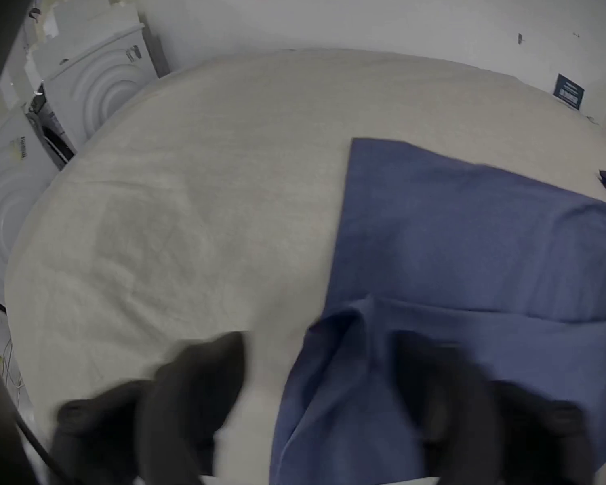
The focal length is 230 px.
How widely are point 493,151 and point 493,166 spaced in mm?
39

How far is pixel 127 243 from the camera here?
0.645 ft

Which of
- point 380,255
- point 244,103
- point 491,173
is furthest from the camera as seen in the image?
point 244,103

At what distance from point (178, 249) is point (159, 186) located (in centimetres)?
11.0

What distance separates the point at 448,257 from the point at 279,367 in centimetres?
13.6

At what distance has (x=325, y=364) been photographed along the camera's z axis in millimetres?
122

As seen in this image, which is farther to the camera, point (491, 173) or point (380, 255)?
point (491, 173)

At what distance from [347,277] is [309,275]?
25mm

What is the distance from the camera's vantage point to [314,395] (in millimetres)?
110

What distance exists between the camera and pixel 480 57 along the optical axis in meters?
0.461

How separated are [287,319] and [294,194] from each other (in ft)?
0.347

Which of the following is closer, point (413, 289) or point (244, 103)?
point (413, 289)

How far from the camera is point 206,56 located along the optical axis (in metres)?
0.789

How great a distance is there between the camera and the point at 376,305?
5.24 inches

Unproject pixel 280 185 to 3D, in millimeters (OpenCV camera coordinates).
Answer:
(-21, -51, 202)

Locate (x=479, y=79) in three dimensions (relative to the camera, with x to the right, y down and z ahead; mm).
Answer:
(457, -428, 370)

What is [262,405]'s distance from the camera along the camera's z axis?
4.41 inches

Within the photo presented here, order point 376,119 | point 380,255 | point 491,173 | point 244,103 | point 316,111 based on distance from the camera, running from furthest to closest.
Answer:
point 244,103, point 316,111, point 376,119, point 491,173, point 380,255

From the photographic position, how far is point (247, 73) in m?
0.454

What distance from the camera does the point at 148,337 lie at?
0.464ft

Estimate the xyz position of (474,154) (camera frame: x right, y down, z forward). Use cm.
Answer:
(19.2, -9.8, 19.6)

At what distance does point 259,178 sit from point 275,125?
10.4 centimetres

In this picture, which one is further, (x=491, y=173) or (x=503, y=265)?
(x=491, y=173)
